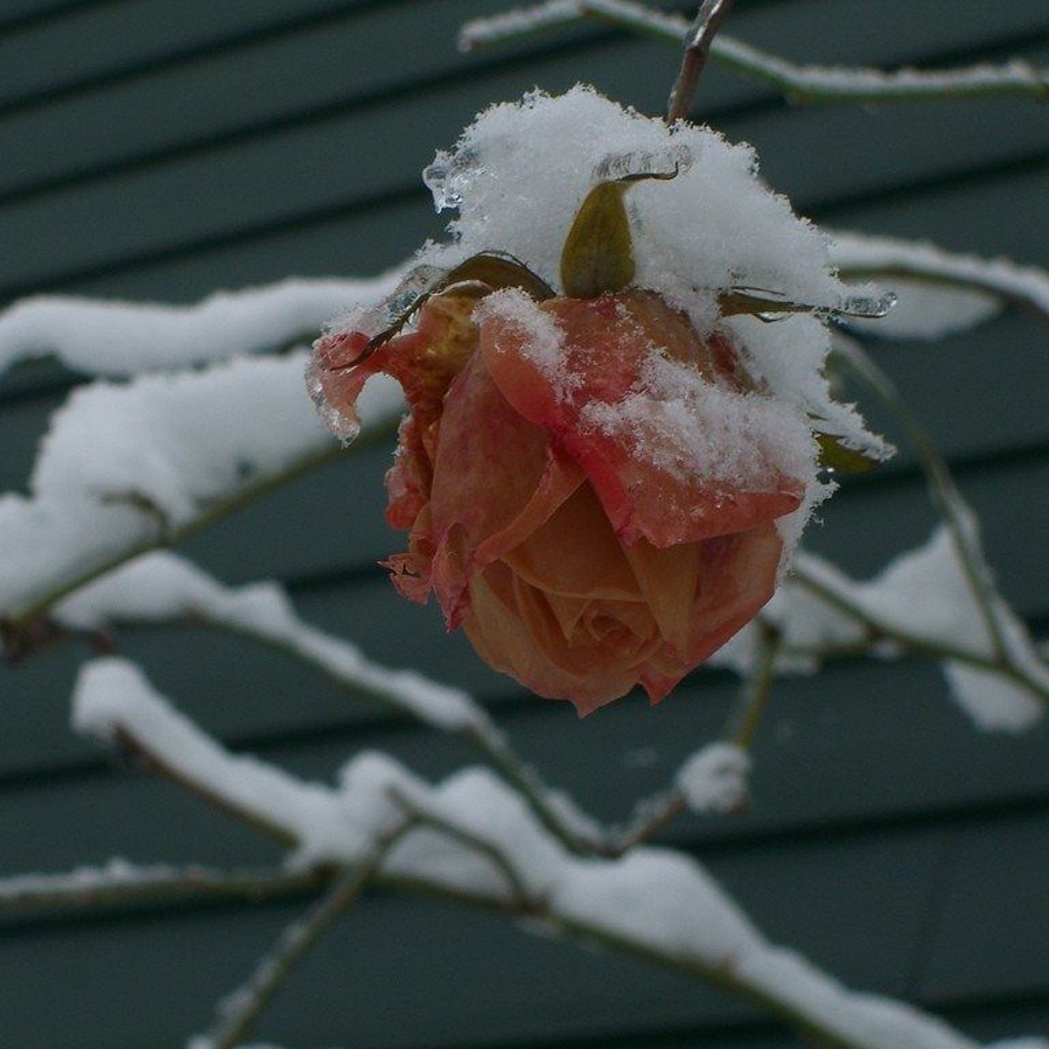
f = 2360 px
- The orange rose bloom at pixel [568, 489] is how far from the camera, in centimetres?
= 29.7
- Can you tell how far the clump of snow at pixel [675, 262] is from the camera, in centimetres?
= 31.8
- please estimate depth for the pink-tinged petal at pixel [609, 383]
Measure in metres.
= 0.298
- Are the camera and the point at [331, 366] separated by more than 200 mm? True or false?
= true
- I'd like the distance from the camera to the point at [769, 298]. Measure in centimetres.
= 31.1
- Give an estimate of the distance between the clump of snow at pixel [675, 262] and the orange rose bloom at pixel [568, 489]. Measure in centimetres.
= 4.1
